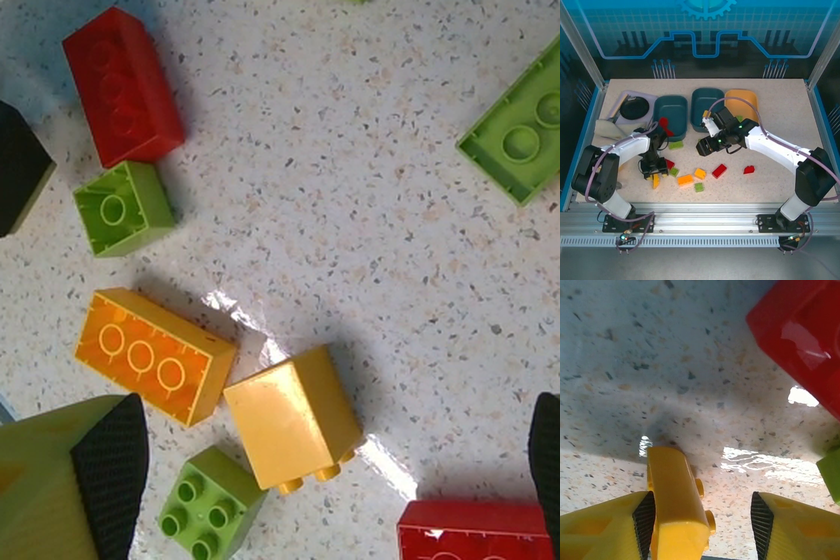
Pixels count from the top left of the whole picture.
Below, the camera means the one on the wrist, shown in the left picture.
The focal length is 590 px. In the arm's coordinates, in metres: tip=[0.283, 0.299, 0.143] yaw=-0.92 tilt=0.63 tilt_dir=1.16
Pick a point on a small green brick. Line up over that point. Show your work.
Small green brick: pixel (203, 510)
Where the gripper would land: (457, 326)
Offset right in the image ≈ -0.098 m
Offset up in the image ≈ -0.074 m
Image right, in the arm's axes = (cos(yaw), sin(yaw)) = (cos(-0.92), sin(-0.92)) = (0.606, -0.796)
Image up, in the arm's axes = (-sin(yaw), cos(yaw)) = (0.796, 0.606)
Move = offset right × image right + offset up × image up = -0.098 × (0.606, -0.796) + (-0.074) × (0.796, 0.606) = (-0.118, 0.033) m
New position = tip + move = (0.283, 0.299) + (-0.118, 0.033) = (0.165, 0.332) m
Length of the move = √((-0.118)² + 0.033²) = 0.123 m
Lined up already (within 0.02 m)? 0.123 ≥ 0.02, so no
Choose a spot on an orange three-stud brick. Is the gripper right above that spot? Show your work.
Orange three-stud brick: pixel (155, 354)
Where the gripper would land: (457, 326)
Offset right in the image ≈ -0.117 m
Offset up in the image ≈ -0.014 m
Image right, in the arm's axes = (cos(yaw), sin(yaw)) = (cos(-0.92), sin(-0.92)) = (0.606, -0.796)
Image up, in the arm's axes = (-sin(yaw), cos(yaw)) = (0.796, 0.606)
Move = offset right × image right + offset up × image up = -0.117 × (0.606, -0.796) + (-0.014) × (0.796, 0.606) = (-0.082, 0.085) m
New position = tip + move = (0.283, 0.299) + (-0.082, 0.085) = (0.201, 0.384) m
Length of the move = √((-0.082)² + 0.085²) = 0.118 m
Lined up (within 0.02 m)? 0.118 ≥ 0.02, so no
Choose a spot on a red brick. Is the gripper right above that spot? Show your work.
Red brick: pixel (471, 533)
Where the gripper would land: (457, 326)
Offset right in the image ≈ 0.005 m
Offset up in the image ≈ -0.066 m
Image right, in the arm's axes = (cos(yaw), sin(yaw)) = (cos(-0.92), sin(-0.92)) = (0.606, -0.796)
Image up, in the arm's axes = (-sin(yaw), cos(yaw)) = (0.796, 0.606)
Move = offset right × image right + offset up × image up = 0.005 × (0.606, -0.796) + (-0.066) × (0.796, 0.606) = (-0.050, -0.044) m
New position = tip + move = (0.283, 0.299) + (-0.050, -0.044) = (0.233, 0.255) m
Length of the move = √((-0.050)² + (-0.044)²) = 0.067 m
Lined up (within 0.02 m)? 0.067 ≥ 0.02, so no
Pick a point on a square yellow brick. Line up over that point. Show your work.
Square yellow brick: pixel (293, 418)
Where the gripper would land: (457, 326)
Offset right in the image ≈ -0.053 m
Offset up in the image ≈ -0.030 m
Image right, in the arm's axes = (cos(yaw), sin(yaw)) = (cos(-0.92), sin(-0.92)) = (0.606, -0.796)
Image up, in the arm's axes = (-sin(yaw), cos(yaw)) = (0.796, 0.606)
Move = offset right × image right + offset up × image up = -0.053 × (0.606, -0.796) + (-0.030) × (0.796, 0.606) = (-0.056, 0.024) m
New position = tip + move = (0.283, 0.299) + (-0.056, 0.024) = (0.227, 0.323) m
Length of the move = √((-0.056)² + 0.024²) = 0.061 m
Lined up already (within 0.02 m)? 0.061 ≥ 0.02, so no
